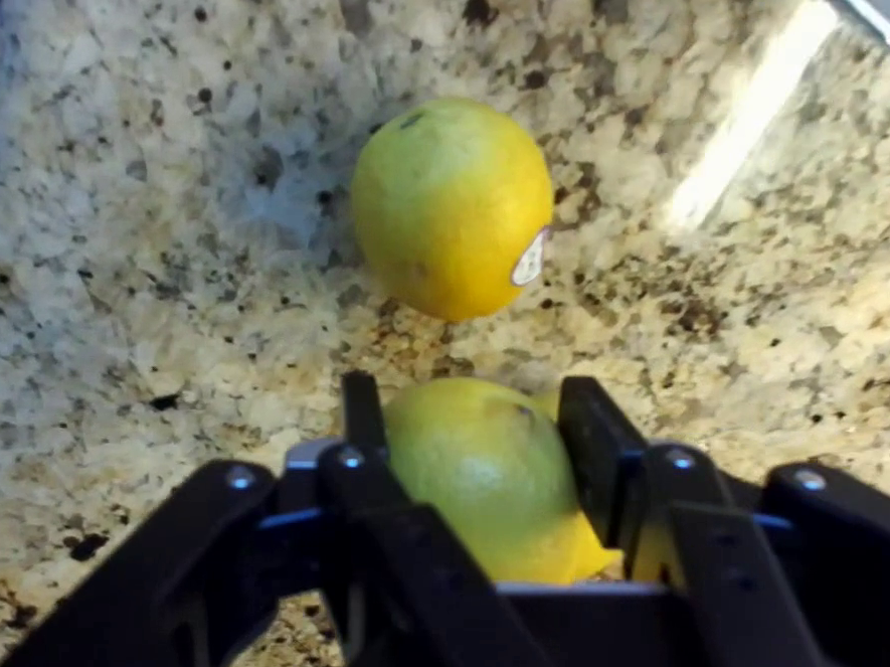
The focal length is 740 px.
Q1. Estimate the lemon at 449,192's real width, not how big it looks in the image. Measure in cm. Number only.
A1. 6

